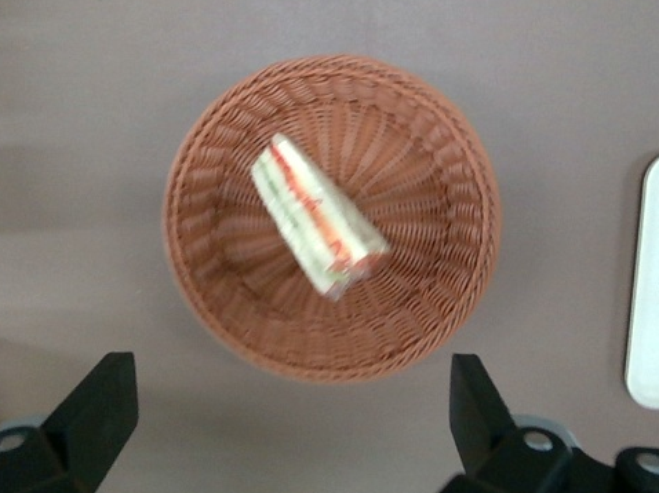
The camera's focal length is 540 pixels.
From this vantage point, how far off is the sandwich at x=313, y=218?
41.7 centimetres
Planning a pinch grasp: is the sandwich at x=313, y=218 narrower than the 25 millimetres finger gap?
no
